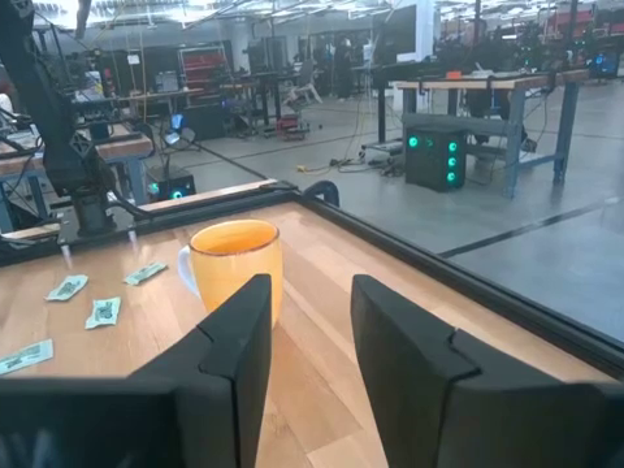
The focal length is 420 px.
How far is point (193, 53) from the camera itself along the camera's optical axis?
4.32 m

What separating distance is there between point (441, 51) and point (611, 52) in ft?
5.90

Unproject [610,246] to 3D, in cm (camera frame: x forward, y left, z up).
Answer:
(243.1, -161.1, -6.8)

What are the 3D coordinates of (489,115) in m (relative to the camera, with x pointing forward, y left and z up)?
(3.619, -1.454, 0.984)

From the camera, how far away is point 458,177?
11.773 ft

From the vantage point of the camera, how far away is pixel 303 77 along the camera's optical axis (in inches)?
189.08

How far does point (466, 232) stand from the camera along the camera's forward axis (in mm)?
2742

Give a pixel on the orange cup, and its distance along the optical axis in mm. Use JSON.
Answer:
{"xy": [234, 265], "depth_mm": 368}

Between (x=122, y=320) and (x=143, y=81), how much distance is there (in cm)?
406.8

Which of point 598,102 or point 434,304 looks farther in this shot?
point 598,102

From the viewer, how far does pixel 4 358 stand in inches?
15.75

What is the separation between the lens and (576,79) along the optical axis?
327.9cm

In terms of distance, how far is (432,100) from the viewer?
3.70 meters

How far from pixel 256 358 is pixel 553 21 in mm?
4558

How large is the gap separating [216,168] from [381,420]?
4013mm

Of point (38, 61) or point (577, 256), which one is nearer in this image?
point (38, 61)

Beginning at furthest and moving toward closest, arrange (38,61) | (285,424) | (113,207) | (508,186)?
(508,186)
(113,207)
(38,61)
(285,424)

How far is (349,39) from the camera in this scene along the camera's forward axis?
474.7 centimetres
